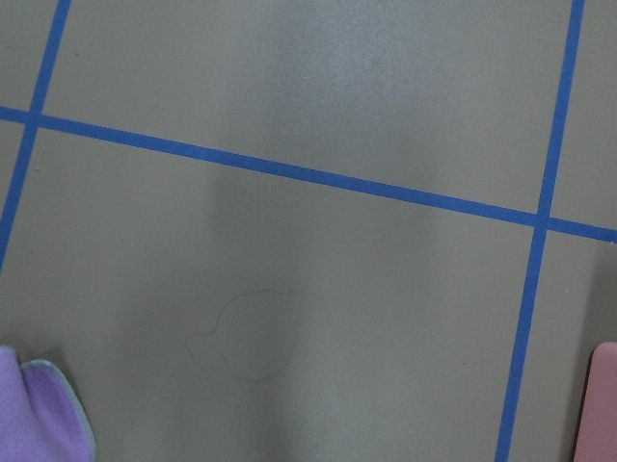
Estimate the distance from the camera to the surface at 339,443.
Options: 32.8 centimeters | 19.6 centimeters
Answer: 32.8 centimeters
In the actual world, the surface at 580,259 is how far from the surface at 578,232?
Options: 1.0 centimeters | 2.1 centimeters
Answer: 2.1 centimeters
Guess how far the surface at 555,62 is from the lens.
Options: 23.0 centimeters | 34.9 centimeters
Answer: 34.9 centimeters
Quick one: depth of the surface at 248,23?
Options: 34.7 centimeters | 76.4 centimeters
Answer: 34.7 centimeters
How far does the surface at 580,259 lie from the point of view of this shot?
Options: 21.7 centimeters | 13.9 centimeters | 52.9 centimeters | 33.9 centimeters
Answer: 33.9 centimeters
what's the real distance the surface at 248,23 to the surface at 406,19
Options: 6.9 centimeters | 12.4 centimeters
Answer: 12.4 centimeters
